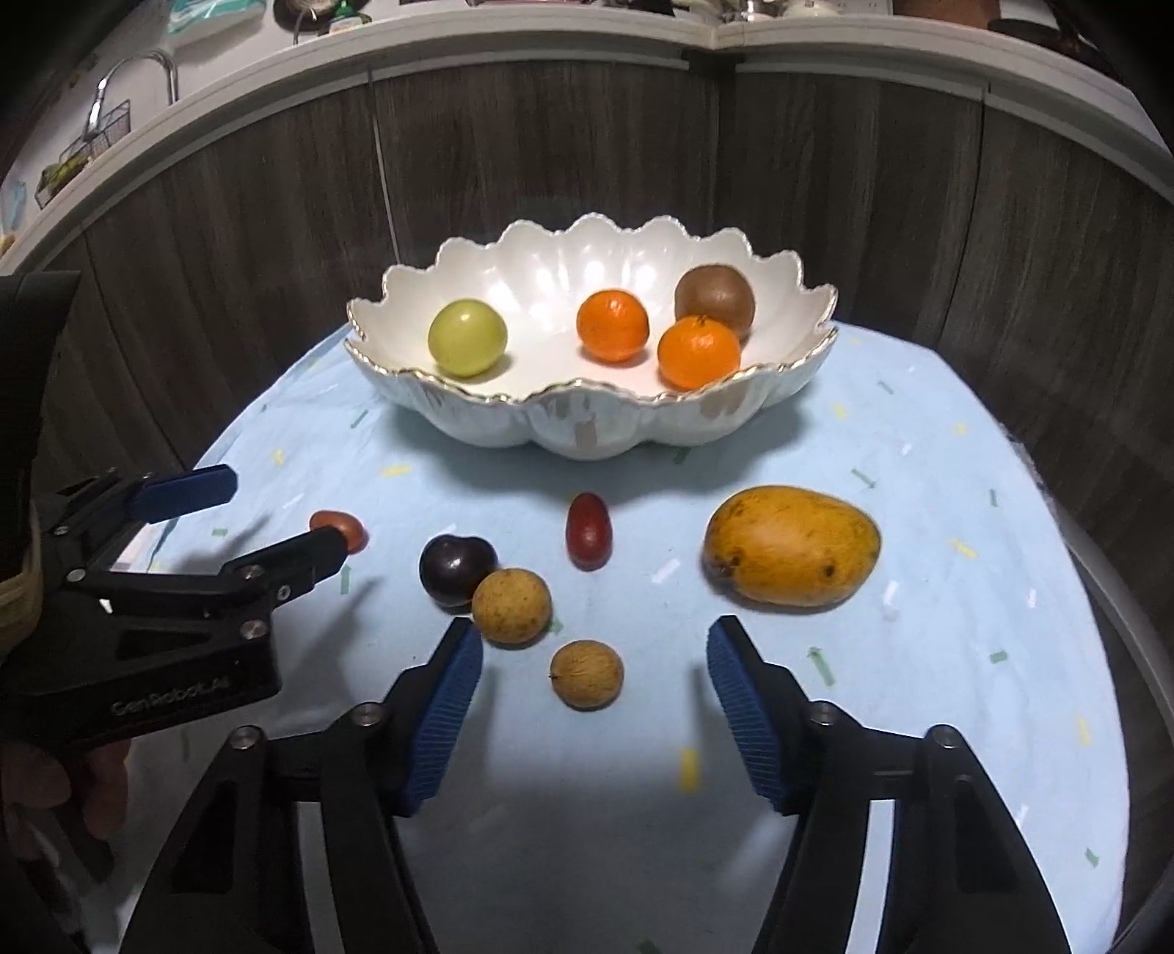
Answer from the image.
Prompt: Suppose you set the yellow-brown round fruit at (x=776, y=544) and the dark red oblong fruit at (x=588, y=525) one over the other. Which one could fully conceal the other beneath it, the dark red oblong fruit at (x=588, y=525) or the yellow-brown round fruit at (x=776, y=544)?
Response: The yellow-brown round fruit.

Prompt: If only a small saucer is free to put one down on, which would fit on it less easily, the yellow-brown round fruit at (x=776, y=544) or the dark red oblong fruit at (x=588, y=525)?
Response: The yellow-brown round fruit.

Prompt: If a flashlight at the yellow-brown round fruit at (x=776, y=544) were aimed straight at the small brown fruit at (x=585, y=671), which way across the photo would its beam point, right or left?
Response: Left.

